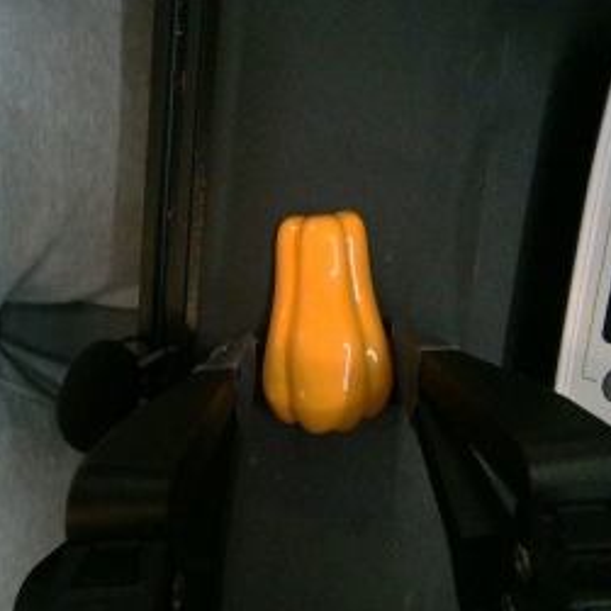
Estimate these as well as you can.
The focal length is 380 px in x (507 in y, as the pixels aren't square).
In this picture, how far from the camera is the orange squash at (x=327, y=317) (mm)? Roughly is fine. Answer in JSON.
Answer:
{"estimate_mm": 136}
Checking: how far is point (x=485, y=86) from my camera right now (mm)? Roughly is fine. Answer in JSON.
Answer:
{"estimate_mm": 151}
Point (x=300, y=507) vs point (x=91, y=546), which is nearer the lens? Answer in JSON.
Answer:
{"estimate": "point (x=91, y=546)"}
